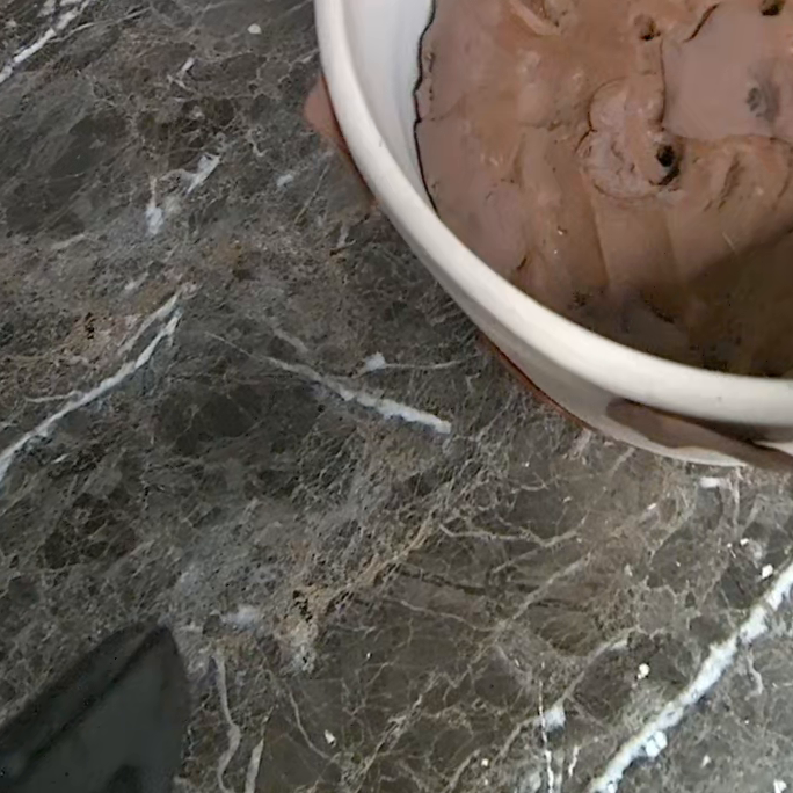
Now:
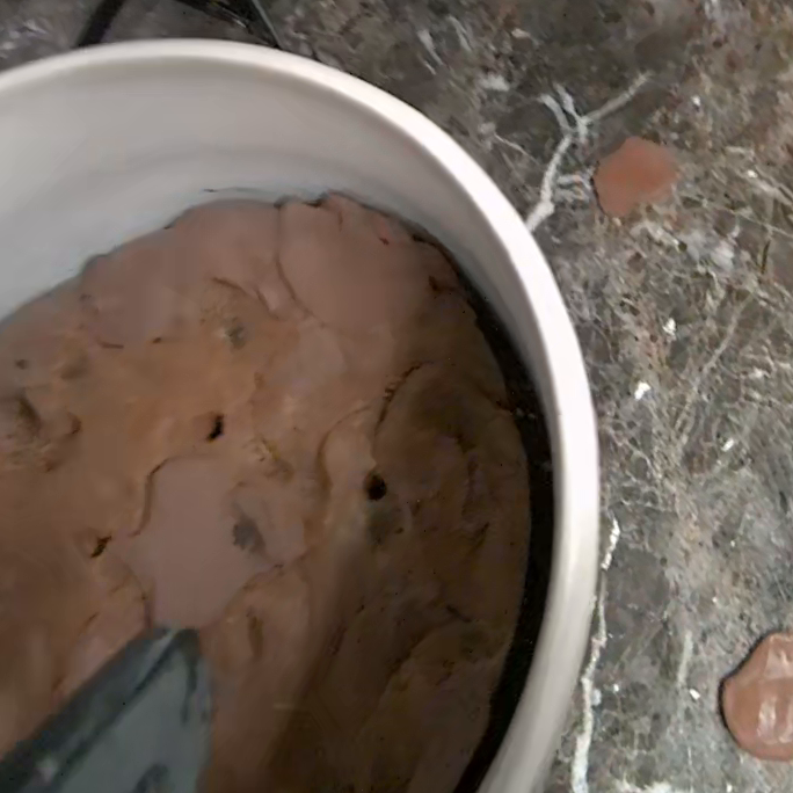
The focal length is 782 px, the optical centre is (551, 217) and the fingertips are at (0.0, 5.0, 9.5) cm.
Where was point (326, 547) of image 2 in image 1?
out of view
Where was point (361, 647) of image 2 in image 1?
out of view
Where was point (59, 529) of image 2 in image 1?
[628, 2]
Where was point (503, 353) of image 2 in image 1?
out of view
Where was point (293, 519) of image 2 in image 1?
out of view
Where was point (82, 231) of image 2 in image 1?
out of view
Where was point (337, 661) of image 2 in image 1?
[786, 240]
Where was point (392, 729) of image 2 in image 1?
out of view
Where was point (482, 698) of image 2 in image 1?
out of view
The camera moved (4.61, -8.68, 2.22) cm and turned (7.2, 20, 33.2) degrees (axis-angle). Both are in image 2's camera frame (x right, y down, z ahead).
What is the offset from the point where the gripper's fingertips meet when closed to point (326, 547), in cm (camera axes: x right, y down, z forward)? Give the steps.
In image 1: out of view, so can't triangulate
Depth by eye ~ 20.6 cm
Right of the camera ~ -5.9 cm
Down from the camera ~ 8.2 cm
Offset = (right, down, depth) - fingertips = (-5.9, 8.2, 20.6) - (0.0, 5.0, 9.5) = (-5.9, 3.2, 11.1) cm
Would the fingertips close on that exact spot? no
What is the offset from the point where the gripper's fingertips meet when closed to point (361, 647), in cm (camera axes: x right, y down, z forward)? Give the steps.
In image 1: out of view, so can't triangulate
Depth by eye ~ 19.8 cm
Right of the camera ~ -4.8 cm
Down from the camera ~ 10.2 cm
Offset = (right, down, depth) - fingertips = (-4.8, 10.2, 19.8) - (0.0, 5.0, 9.5) = (-4.8, 5.2, 10.3) cm
Would the fingertips close on that exact spot? no
